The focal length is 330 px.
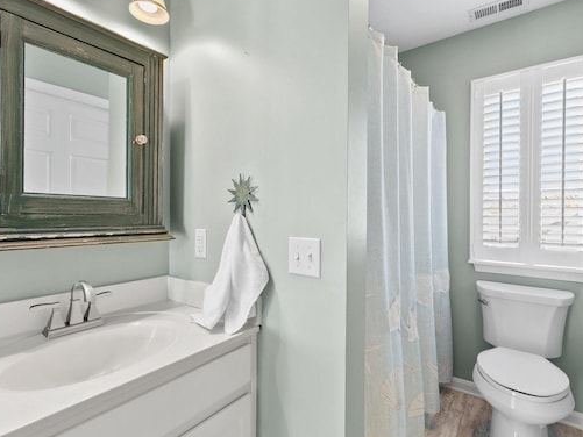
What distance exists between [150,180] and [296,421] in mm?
1036

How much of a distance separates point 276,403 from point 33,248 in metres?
0.91

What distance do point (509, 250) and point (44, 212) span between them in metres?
2.45

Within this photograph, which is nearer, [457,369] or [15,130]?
[15,130]

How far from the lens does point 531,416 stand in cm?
140

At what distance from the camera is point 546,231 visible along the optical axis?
1.98m

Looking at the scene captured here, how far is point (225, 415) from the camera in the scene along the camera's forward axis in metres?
1.01

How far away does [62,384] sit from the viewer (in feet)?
3.20

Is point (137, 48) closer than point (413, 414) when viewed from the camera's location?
Yes

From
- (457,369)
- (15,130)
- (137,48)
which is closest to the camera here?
(15,130)

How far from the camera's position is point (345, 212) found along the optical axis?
0.95 m

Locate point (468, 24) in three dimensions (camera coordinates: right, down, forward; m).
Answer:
(1.19, -1.29, 2.23)

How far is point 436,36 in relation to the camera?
7.79ft

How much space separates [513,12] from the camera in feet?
6.83

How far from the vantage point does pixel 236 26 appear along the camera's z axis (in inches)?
48.5

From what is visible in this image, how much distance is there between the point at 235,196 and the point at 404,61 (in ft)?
6.89

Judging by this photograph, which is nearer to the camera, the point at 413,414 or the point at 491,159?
the point at 413,414

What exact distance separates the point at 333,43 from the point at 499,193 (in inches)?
69.1

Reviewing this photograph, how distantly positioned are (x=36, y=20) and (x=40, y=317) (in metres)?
0.93

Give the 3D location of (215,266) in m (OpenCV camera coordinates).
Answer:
(-0.29, 0.19, 1.30)

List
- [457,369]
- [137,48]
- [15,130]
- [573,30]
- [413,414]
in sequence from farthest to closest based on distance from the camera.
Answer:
[457,369], [573,30], [413,414], [137,48], [15,130]

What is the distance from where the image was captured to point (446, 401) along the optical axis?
2158 mm

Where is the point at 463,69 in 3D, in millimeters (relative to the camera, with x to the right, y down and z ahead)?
(1211, -1044, 2321)
